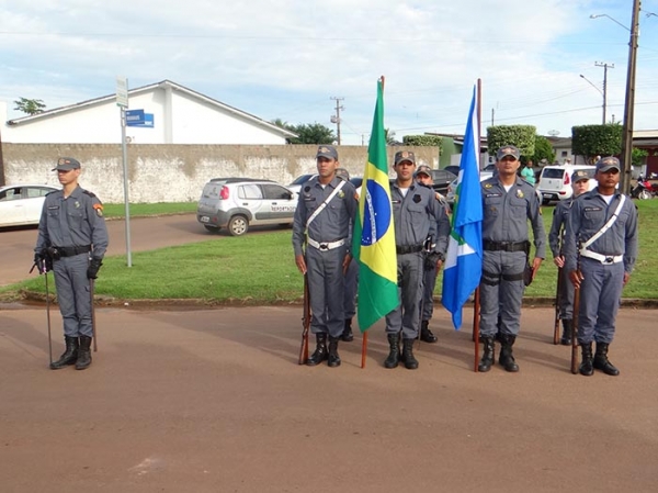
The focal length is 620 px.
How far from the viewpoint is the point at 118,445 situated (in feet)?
13.5

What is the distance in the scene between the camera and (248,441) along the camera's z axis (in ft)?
13.6

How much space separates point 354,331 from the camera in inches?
285

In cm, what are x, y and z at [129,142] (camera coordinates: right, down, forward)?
(-1046, -548, 3241)

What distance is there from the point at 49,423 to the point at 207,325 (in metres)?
2.98

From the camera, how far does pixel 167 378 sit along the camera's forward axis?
5.45 metres

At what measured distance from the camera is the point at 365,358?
6004 mm

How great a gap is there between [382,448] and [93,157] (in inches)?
1057

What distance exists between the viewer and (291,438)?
13.8ft

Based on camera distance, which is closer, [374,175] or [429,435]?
[429,435]

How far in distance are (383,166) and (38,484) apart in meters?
3.71

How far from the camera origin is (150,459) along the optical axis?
3904 mm

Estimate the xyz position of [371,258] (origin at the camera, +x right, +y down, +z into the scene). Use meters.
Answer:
(0.39, 0.11, 5.63)

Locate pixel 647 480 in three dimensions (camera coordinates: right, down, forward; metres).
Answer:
(1.87, 1.37, 3.62)

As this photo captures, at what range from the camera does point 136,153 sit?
28.7m

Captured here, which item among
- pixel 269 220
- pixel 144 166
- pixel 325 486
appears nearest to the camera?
pixel 325 486

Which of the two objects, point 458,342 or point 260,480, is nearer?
point 260,480

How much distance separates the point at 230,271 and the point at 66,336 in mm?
4735

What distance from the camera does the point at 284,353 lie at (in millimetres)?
6277

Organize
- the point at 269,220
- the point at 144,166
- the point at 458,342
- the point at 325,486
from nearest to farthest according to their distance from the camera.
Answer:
the point at 325,486, the point at 458,342, the point at 269,220, the point at 144,166

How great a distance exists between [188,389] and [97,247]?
1.71 m

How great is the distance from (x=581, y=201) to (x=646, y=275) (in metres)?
5.07

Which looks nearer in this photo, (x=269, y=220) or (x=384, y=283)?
(x=384, y=283)
